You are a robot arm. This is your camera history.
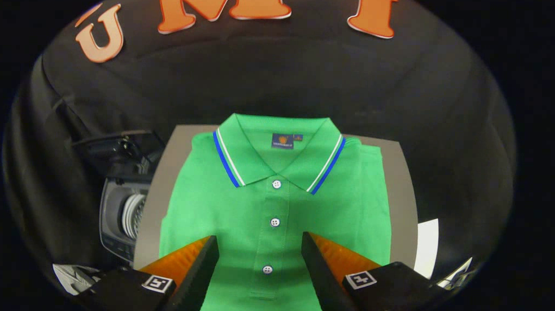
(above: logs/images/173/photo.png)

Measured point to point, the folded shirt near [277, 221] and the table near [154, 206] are 17.4 centimeters apart.
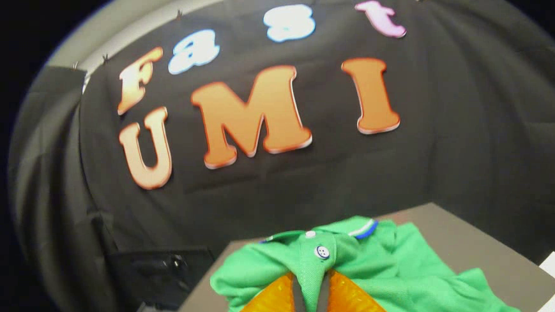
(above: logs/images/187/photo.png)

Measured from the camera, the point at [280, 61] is 72.7 centimeters away.
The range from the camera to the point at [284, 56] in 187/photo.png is 72.7 centimeters.
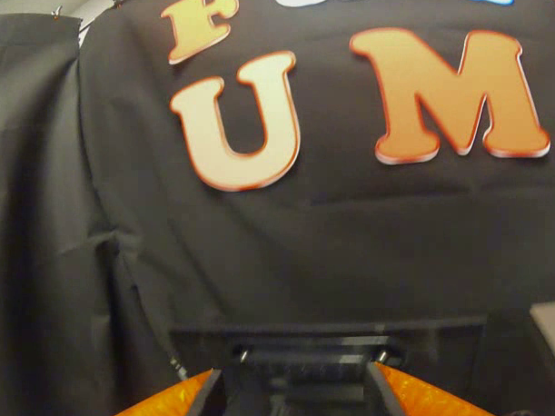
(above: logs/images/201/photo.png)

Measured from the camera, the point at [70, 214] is 66.1 centimeters away.
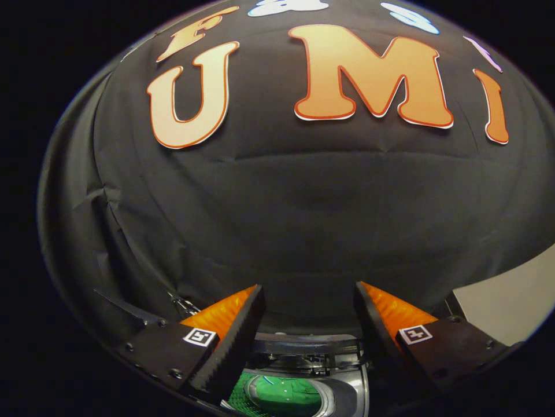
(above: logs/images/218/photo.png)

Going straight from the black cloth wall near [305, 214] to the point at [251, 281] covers 37.6 centimeters.
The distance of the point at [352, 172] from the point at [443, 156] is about 25.2 centimeters.
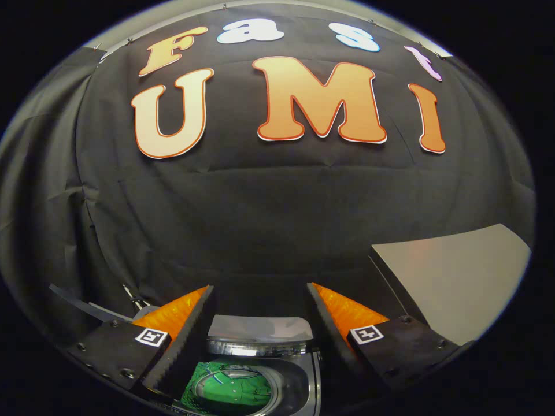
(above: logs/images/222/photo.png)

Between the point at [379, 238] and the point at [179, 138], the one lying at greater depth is the point at [379, 238].
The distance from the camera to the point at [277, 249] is 59.7 centimeters.
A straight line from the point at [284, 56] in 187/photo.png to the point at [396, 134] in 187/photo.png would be 54.2 centimeters long.
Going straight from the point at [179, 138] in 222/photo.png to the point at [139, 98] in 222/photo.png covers 31.3 centimeters.
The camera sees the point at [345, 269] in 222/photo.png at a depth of 61.9 centimeters.
